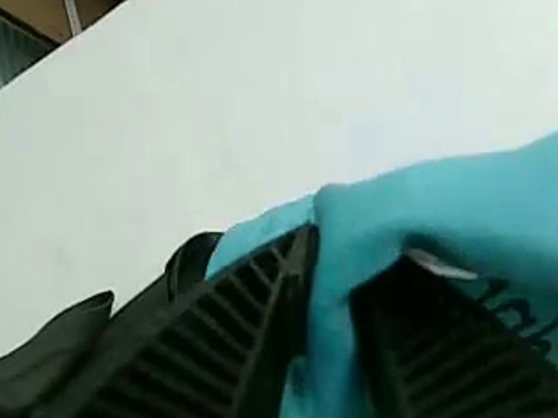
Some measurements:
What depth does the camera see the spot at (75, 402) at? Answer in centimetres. 9.4 centimetres
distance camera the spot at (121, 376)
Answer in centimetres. 9.7 centimetres
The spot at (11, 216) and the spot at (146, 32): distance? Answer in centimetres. 15.2 centimetres
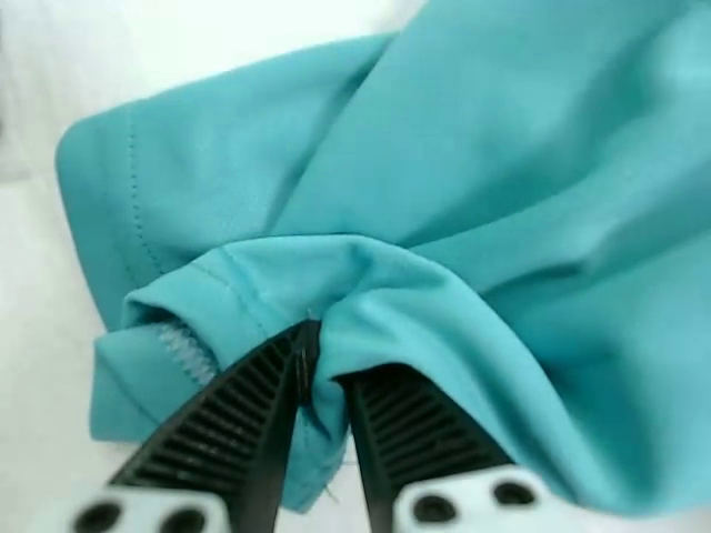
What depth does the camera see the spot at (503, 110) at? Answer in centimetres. 12.0 centimetres
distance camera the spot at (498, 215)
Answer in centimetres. 12.6 centimetres
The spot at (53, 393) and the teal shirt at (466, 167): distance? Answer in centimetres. 13.7 centimetres
